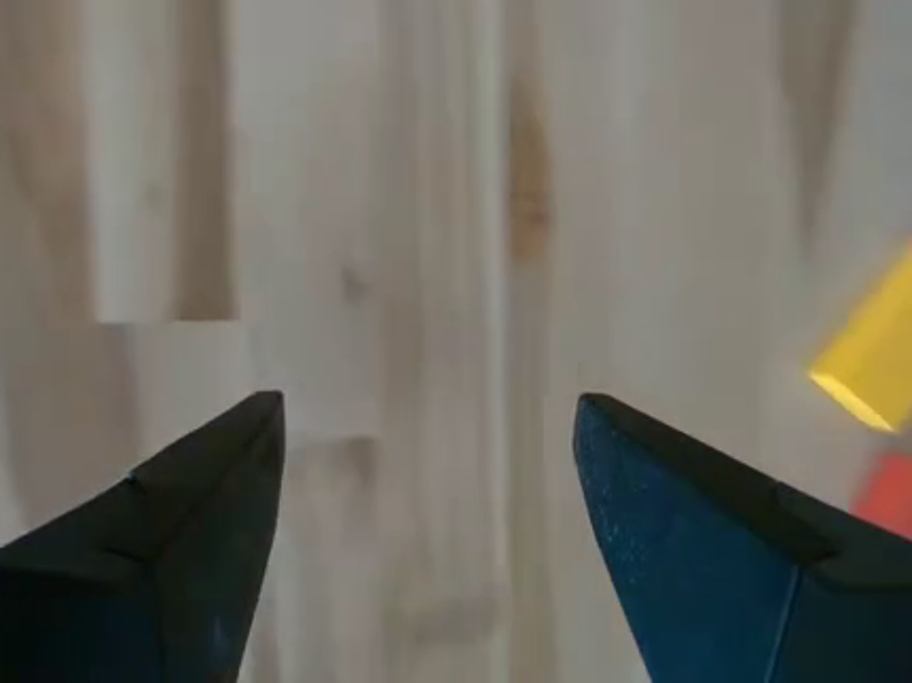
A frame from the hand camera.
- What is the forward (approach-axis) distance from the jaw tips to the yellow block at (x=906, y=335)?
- 0.110 m.
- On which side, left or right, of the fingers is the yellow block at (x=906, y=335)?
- Right.
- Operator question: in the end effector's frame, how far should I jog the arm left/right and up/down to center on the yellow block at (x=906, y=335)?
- Right by 0.162 m and down by 0.029 m.
